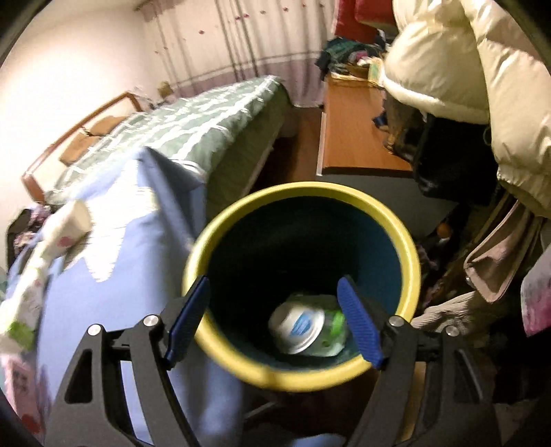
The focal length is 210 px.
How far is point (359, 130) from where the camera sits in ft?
2.014

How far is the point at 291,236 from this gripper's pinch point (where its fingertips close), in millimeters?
180

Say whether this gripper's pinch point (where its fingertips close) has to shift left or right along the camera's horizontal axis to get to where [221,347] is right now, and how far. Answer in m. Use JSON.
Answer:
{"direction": "left", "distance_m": 0.043}

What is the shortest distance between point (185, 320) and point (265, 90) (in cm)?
164.0

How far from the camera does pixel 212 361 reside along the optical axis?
157mm

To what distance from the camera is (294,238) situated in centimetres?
30.9

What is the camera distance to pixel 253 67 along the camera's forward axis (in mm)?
2184

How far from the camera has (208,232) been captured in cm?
23.9

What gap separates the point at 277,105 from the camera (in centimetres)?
151.2

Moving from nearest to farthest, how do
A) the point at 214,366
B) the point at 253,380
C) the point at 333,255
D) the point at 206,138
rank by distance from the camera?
the point at 253,380
the point at 214,366
the point at 333,255
the point at 206,138

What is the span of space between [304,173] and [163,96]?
2.829 meters

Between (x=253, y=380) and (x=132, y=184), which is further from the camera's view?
(x=132, y=184)

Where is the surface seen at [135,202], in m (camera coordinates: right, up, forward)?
(-0.187, 0.031, 0.244)

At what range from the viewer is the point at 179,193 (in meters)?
0.435

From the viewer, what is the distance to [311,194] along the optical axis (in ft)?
0.869

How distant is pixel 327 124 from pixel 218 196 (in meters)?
0.507

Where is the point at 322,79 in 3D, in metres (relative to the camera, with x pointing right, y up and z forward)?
(0.497, 1.467, 1.717)

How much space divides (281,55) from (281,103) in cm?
113.4

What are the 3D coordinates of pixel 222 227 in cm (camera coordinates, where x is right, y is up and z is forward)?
(-6.1, -0.2, 25.1)

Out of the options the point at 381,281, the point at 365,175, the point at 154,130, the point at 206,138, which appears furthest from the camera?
the point at 154,130

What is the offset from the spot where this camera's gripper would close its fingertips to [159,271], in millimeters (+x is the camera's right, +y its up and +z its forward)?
(-106, -6, 44)

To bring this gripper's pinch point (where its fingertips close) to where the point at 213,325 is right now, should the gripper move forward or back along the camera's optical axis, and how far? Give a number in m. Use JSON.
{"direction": "forward", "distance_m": 0.042}

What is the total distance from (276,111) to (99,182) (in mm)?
1464

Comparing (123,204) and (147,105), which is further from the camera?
(147,105)

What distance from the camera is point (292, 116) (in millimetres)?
2009

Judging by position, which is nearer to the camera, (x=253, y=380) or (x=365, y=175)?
(x=253, y=380)

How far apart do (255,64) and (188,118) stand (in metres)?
1.756
